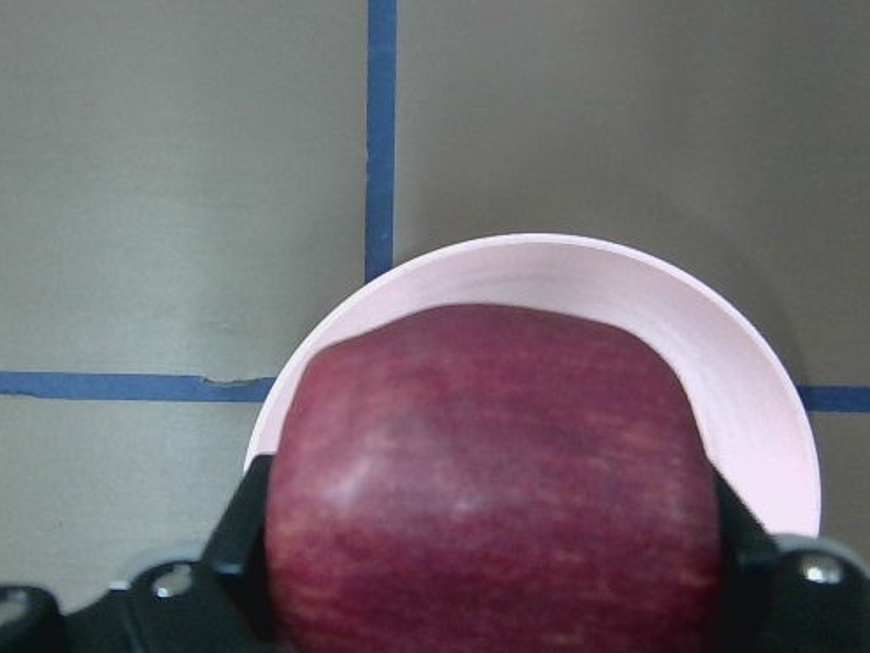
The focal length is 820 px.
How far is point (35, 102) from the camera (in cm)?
28.4
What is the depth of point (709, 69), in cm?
28.1
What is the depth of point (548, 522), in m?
0.115
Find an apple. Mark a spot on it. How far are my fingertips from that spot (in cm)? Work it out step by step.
Where the fingertips would meet: pixel (475, 489), depth ~ 15.9 cm
Apple: pixel (493, 511), depth ~ 11.6 cm
Forward = object depth - fingertip depth = 11.6 - 15.9 = -4.3 cm
Right of the fingertips ~ 0.0 cm
Down from the fingertips ~ -0.7 cm
Straight-line distance = sqrt(forward**2 + right**2 + down**2) = sqrt((-4.3)**2 + 0.0**2 + (-0.7)**2) = 4.4 cm
